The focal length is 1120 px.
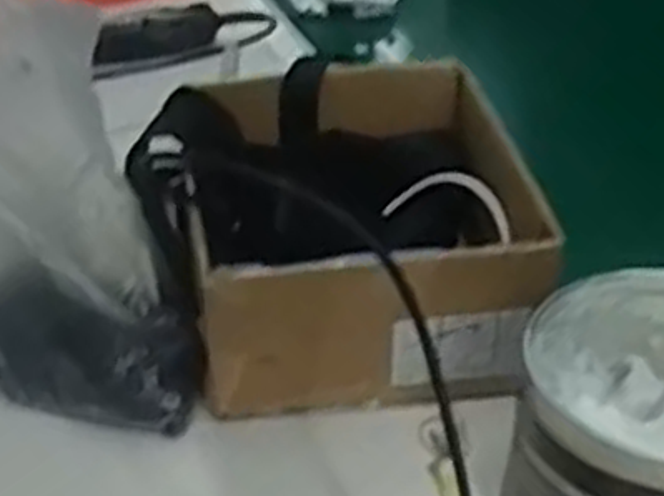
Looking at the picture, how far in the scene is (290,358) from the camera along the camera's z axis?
1.928 feet

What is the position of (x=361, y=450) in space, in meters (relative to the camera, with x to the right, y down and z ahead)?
(0.015, 0.105, 0.579)

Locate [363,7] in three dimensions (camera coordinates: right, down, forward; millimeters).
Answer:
(28, -222, 1048)

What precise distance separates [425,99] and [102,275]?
9.59 inches

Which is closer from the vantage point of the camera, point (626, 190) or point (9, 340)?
point (9, 340)

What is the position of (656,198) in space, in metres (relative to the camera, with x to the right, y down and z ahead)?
(0.367, -0.055, 1.309)

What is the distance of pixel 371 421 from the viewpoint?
0.601 metres

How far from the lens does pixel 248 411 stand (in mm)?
604

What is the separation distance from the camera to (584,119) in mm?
1466

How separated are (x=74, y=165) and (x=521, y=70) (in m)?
1.118

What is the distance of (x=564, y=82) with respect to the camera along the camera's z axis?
154.6cm

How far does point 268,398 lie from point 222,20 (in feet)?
1.511

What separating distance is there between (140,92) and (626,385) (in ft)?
1.418

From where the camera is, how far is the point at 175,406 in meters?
0.595

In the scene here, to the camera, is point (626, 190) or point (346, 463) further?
point (626, 190)

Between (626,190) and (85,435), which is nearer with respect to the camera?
(85,435)

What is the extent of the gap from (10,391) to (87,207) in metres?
0.120

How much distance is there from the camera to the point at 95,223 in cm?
60.4

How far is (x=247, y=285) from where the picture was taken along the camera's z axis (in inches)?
21.73

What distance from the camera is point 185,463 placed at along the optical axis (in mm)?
584

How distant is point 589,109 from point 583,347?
92.9cm
